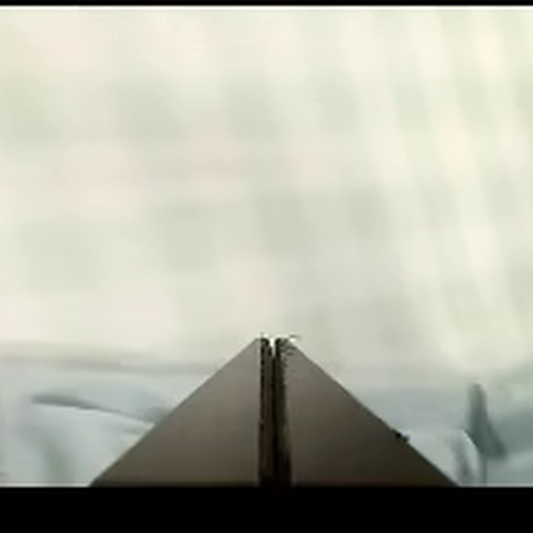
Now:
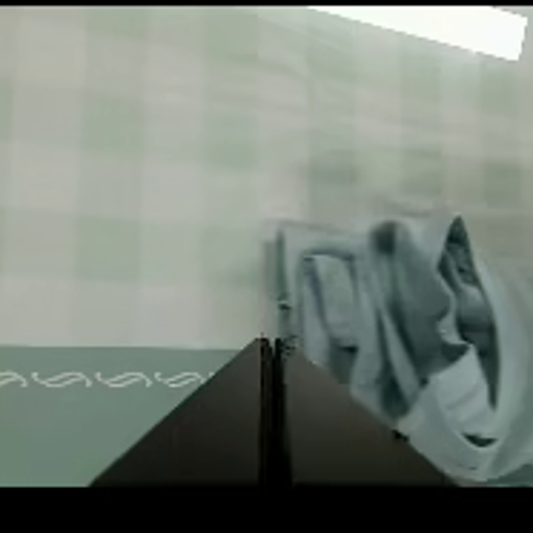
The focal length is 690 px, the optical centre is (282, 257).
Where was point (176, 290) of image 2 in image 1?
out of view
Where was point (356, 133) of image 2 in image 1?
[79, 213]
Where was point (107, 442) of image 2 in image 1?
out of view
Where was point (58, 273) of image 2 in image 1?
out of view
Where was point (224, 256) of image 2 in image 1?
out of view
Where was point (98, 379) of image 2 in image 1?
out of view
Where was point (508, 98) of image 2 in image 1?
[273, 120]
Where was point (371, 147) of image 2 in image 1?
[102, 227]
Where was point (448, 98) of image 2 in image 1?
[196, 138]
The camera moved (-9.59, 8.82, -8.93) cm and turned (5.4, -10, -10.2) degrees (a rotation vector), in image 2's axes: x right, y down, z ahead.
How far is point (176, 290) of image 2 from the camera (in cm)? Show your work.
Match in image 1: out of view, so can't triangulate
Depth ≈ 41.7 cm
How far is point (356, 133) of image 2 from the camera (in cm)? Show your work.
Match in image 1: (79, 213)
Lens distortion: small
With the camera's turn undone = (79, 213) rotated by (-5.4, 10, 10.2) degrees = (209, 255)
Disparity in x = 209 − 356 = -147 px
Pixels from centre = 209 − 282 = -73 px
Depth = (focal length × move right − pixels from centre × move ahead) / disparity = (690 × (-9.59) − (-73) × (-8.93)) / (-147) = (-6617.1 − 651.89) / (-147) = -7268.99 / (-147) = 49.4 cm
